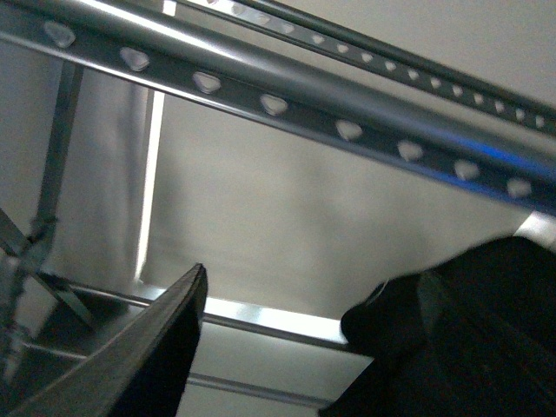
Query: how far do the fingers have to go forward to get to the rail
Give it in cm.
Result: About 20.2 centimetres, forward only.
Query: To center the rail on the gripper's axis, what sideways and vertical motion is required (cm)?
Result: Correction is 0.9 centimetres to the left and 0.3 centimetres up.
